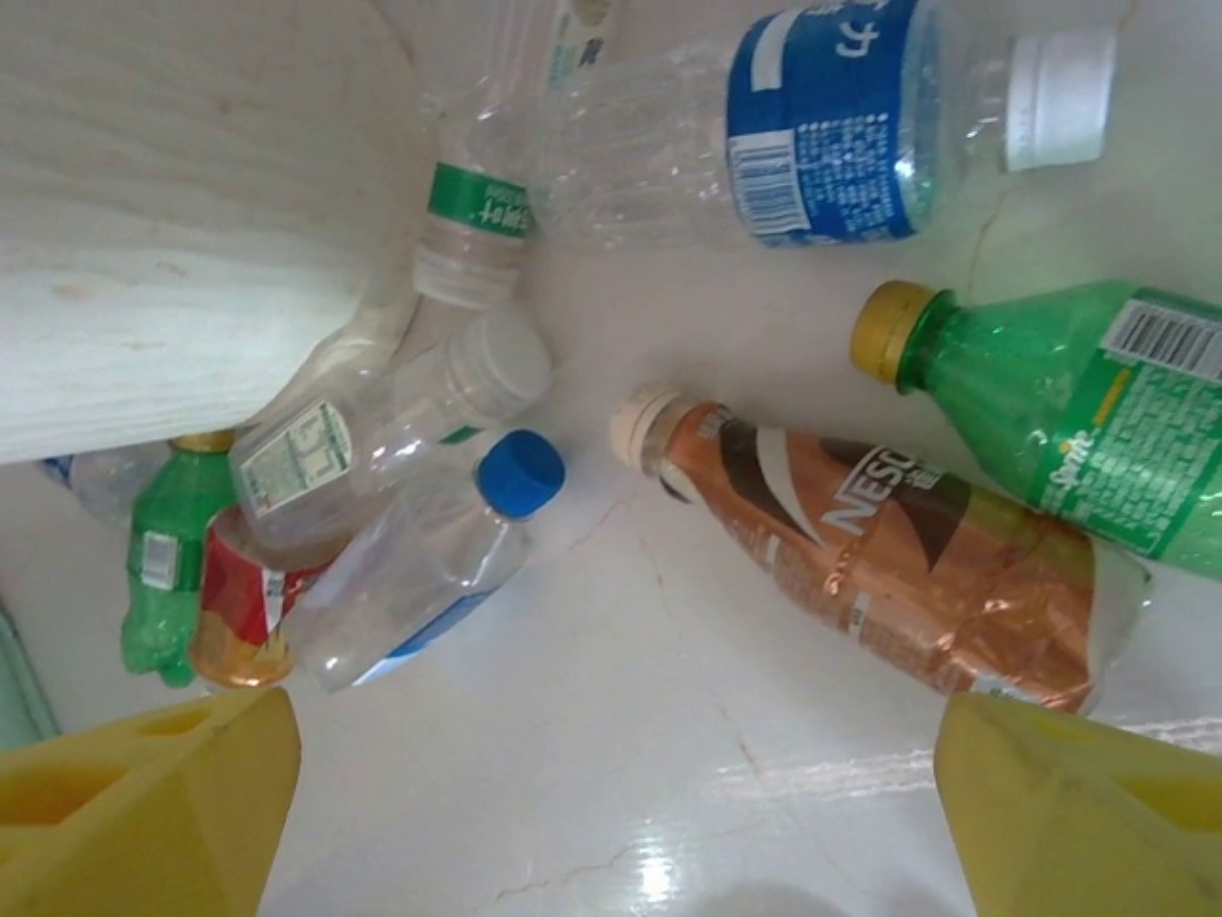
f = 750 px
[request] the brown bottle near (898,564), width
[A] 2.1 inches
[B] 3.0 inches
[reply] A
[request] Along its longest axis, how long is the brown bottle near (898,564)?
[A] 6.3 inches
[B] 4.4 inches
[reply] A
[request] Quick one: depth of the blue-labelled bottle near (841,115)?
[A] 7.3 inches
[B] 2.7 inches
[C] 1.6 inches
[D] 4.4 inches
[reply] A
